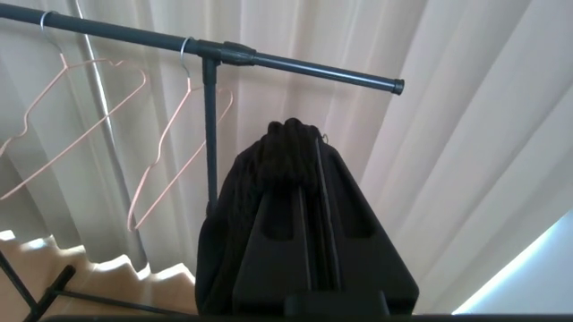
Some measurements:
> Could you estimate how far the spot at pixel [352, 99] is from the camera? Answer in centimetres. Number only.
74.5
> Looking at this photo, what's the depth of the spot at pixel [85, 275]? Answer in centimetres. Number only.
134.1
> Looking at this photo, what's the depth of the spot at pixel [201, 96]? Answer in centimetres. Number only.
80.4
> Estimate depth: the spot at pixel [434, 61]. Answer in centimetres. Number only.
65.5
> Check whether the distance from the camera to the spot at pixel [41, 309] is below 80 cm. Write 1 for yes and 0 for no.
0
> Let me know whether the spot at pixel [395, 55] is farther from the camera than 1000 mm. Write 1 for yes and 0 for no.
0
